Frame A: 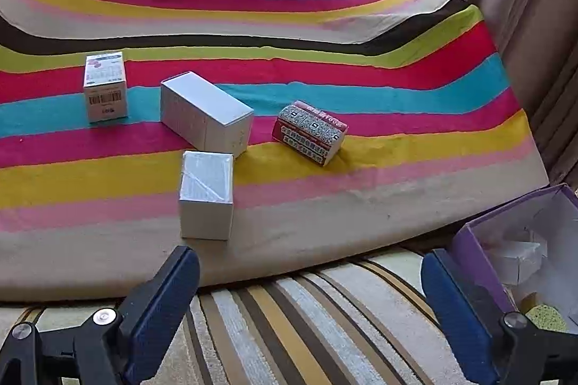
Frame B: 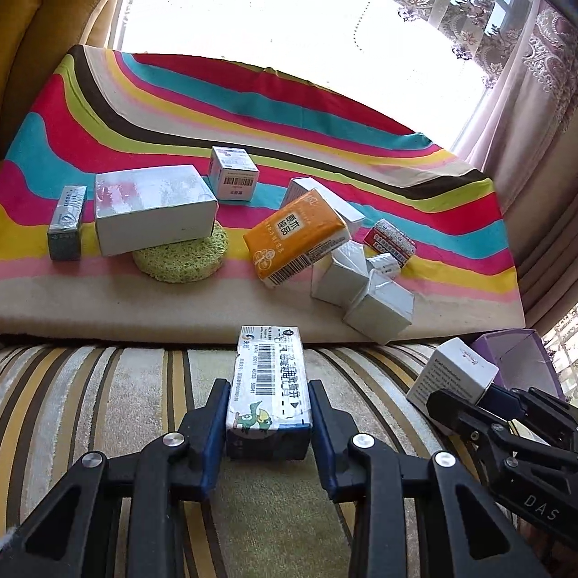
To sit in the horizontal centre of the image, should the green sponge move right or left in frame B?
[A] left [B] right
B
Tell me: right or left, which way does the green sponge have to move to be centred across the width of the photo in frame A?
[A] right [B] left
B
